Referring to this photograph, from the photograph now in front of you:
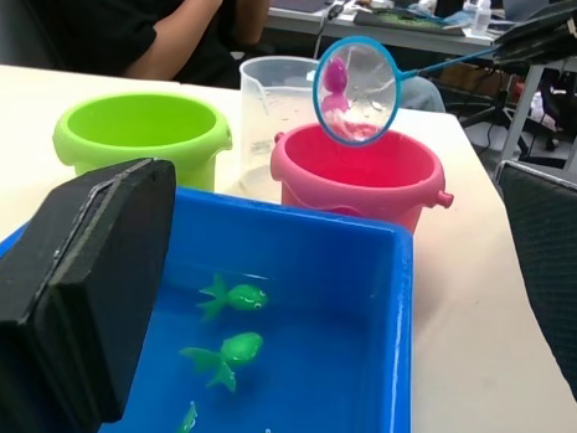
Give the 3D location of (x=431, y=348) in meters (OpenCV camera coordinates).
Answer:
(0.088, 0.081, 0.299)

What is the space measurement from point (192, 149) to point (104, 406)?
0.258m

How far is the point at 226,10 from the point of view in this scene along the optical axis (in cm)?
123.2

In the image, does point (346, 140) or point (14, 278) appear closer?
point (14, 278)

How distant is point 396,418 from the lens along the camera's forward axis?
0.148 meters

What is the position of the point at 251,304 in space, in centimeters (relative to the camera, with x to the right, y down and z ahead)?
(-2.2, 5.1, 28.7)

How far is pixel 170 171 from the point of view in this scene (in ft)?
0.313

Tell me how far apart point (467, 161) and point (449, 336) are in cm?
15.4

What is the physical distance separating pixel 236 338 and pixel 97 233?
206 millimetres

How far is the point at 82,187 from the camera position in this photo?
0.072 m

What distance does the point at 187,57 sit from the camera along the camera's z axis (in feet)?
3.277

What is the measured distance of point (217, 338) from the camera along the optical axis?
267 millimetres

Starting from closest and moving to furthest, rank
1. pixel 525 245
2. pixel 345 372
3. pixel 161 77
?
1. pixel 525 245
2. pixel 345 372
3. pixel 161 77

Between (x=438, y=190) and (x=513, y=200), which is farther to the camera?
(x=438, y=190)

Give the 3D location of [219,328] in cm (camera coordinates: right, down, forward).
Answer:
(-3.9, 6.1, 27.3)

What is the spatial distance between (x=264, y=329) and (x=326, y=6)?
1.199 metres

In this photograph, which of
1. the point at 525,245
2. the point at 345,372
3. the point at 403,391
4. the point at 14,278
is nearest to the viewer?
the point at 14,278

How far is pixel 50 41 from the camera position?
3.037 feet

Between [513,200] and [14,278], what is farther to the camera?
[513,200]

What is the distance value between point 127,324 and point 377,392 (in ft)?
0.421

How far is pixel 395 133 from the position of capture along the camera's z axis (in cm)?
34.5

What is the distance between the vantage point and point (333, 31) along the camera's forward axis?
3.937 ft

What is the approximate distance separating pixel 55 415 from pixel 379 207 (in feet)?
0.779
